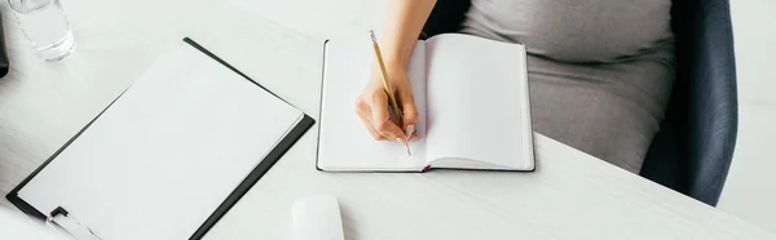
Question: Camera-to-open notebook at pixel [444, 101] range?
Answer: 1.53 metres

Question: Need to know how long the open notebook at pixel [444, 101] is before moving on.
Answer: 0.29 metres

